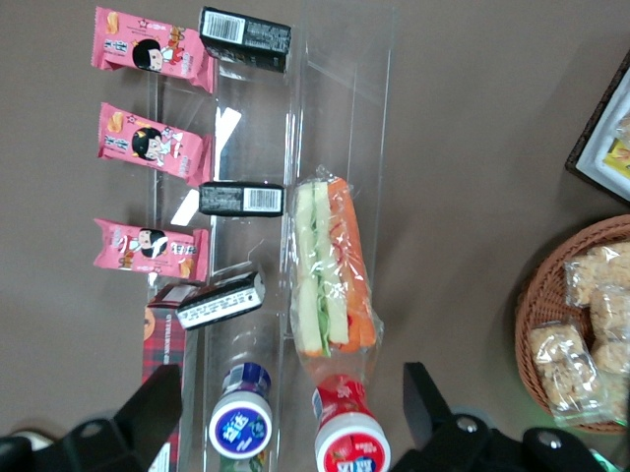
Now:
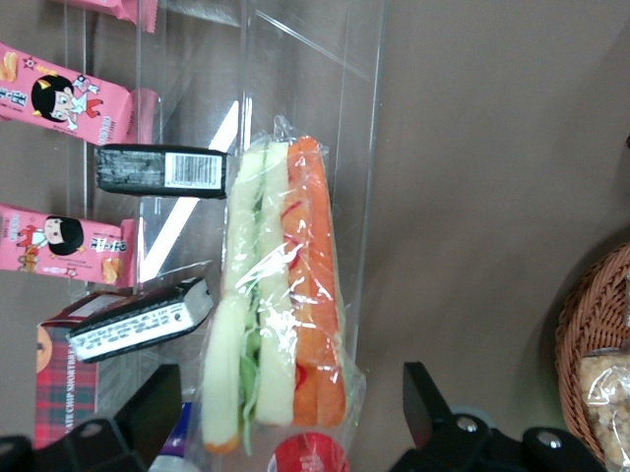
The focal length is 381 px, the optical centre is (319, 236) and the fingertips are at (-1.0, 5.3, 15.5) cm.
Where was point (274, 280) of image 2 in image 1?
[330, 269]
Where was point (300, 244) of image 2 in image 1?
[342, 248]
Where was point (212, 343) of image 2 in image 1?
[300, 304]
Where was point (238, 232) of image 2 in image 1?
[305, 241]
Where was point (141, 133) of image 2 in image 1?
[206, 165]
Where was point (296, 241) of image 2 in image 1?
[340, 246]
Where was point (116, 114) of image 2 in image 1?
[191, 154]
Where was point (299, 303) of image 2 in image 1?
[345, 282]
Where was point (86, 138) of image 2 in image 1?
[169, 171]
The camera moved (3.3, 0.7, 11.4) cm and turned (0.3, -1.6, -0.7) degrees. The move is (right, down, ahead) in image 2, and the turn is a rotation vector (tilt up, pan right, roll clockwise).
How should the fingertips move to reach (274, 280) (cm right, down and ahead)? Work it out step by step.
In image 1: (330, 269)
Lens distortion: small
Corrected for the turn = (330, 269) rotated by (-0.3, 1.6, 0.7) degrees = (340, 271)
Parallax in x = 340 − 274 = 66 px
Pixels from centre = 340 − 319 = 21 px
Depth = (focal length × move right − pixels from centre × move ahead) / parallax = (381 × 3.3 − 21 × 11.4) / 66 = (1257.3 − 239.4) / 66 = 1017.9 / 66 = 15.4 cm
Right of the camera = (x − centre x) × depth / focal length = (274 − 319) × 15.4 / 381 = -1.8 cm
Down from the camera = (y − centre y) × depth / focal length = (280 − 236) × 15.4 / 381 = 1.8 cm
Offset = (right, down, depth) − fingertips = (-1.8, 1.8, 15.4) − (-1.0, 5.3, 15.5) = (-0.8, -3.5, -0.1) cm
Is that point where the fingertips would close? no
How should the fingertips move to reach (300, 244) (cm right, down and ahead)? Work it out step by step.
In image 1: (342, 248)
Lens distortion: small
Corrected for the turn = (342, 248) rotated by (-0.3, 1.6, 0.7) degrees = (353, 250)
Parallax in x = 353 − 300 = 53 px
Pixels from centre = 353 − 319 = 34 px
Depth = (focal length × move right − pixels from centre × move ahead) / parallax = (381 × 3.3 − 34 × 11.4) / 53 = (1257.3 − 387.6) / 53 = 869.7 / 53 = 16.4 cm
Right of the camera = (x − centre x) × depth / focal length = (300 − 319) × 16.4 / 381 = -0.8 cm
Down from the camera = (y − centre y) × depth / focal length = (244 − 236) × 16.4 / 381 = 0.3 cm
Offset = (right, down, depth) − fingertips = (-0.8, 0.3, 16.4) − (-1.0, 5.3, 15.5) = (0.2, -5.0, 0.9) cm
Is that point where the fingertips would close? no
